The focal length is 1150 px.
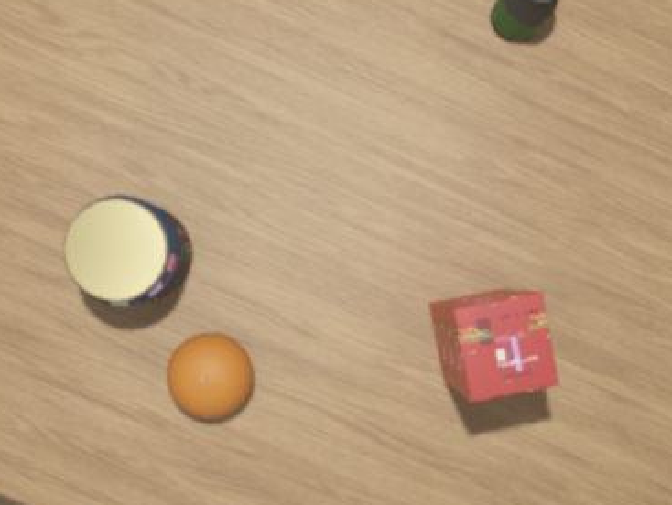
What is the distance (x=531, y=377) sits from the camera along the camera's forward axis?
0.84 m

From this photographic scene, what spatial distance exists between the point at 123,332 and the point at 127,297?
0.15m

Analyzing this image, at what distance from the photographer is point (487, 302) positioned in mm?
839

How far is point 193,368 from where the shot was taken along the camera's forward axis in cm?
96.5

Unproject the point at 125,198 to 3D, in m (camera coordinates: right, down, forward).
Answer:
(-0.164, -0.042, 0.906)

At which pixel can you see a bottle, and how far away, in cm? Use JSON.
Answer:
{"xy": [526, 4], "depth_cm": 93.7}

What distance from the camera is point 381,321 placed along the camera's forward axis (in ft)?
3.40

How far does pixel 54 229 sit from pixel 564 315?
46.6cm

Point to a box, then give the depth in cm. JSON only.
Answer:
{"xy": [495, 343], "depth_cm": 83.8}

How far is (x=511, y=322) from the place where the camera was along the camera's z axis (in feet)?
2.75

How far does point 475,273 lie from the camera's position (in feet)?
3.40

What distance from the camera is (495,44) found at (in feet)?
3.42

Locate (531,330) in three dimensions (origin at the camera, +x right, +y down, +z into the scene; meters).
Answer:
(0.145, 0.057, 0.839)

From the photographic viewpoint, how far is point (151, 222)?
888mm

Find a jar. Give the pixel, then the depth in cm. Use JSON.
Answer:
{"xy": [127, 251], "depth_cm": 88.7}
